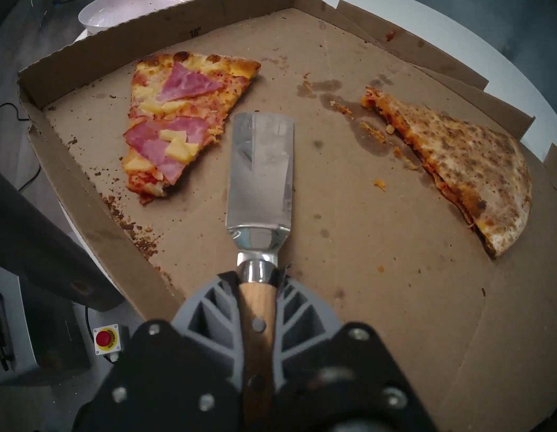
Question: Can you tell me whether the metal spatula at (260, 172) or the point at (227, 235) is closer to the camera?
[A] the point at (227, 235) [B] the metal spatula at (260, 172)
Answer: [B]

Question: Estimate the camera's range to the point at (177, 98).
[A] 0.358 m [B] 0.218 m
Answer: [B]

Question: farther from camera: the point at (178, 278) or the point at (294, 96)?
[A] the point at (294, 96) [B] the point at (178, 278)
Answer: [A]

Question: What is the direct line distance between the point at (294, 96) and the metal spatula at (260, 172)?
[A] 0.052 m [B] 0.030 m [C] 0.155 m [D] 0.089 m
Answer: [C]

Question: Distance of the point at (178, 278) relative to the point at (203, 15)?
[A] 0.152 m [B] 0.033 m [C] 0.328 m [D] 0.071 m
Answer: [C]

